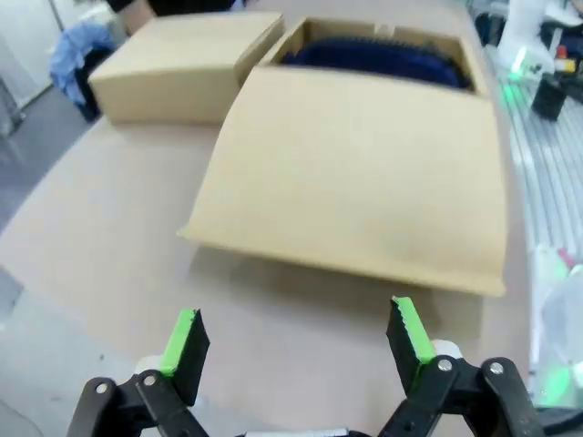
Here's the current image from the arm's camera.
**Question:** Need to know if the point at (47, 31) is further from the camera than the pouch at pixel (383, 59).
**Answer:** Yes.

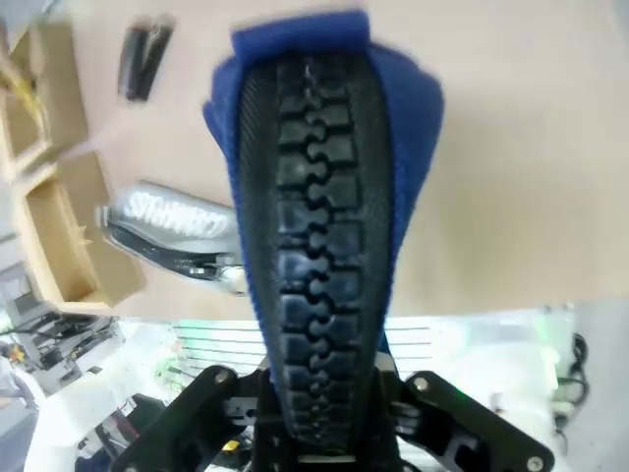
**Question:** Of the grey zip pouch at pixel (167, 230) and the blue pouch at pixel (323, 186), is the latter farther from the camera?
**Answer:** No.

